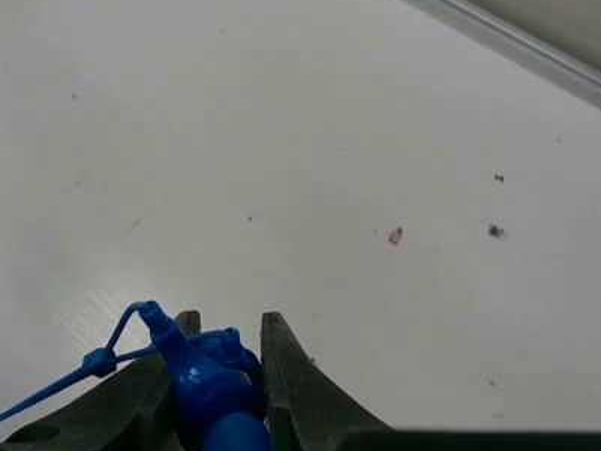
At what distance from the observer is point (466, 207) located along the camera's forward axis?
441 mm

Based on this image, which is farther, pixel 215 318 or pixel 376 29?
pixel 376 29

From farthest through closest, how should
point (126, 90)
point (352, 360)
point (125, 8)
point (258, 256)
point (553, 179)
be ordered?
1. point (125, 8)
2. point (126, 90)
3. point (553, 179)
4. point (258, 256)
5. point (352, 360)

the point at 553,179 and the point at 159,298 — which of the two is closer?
the point at 159,298

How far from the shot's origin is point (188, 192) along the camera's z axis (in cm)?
44.9

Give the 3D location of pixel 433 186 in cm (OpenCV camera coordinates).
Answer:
(9.9, -2.9, 45.0)

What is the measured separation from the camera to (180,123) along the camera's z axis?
482 millimetres

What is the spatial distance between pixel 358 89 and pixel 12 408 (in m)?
0.355

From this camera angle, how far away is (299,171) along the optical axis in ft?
1.502

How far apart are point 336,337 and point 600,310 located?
17.5cm

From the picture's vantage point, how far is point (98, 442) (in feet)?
0.216

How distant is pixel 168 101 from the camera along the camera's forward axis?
1.620ft

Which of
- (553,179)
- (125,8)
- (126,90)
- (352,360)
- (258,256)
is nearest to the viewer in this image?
(352,360)

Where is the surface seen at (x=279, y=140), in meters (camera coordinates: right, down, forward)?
(-0.017, -0.068, 0.473)

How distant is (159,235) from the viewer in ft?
1.416

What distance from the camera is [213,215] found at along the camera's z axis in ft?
1.441

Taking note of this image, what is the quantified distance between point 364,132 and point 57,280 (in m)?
0.261

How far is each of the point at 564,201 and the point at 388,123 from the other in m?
0.142

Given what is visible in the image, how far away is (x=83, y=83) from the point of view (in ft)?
1.657

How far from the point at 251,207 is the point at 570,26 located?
12.13 inches

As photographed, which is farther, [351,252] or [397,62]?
[397,62]

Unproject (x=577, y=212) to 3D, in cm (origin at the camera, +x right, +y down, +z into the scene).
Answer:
(19.8, -0.9, 43.8)

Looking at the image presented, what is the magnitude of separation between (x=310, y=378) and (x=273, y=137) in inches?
15.29
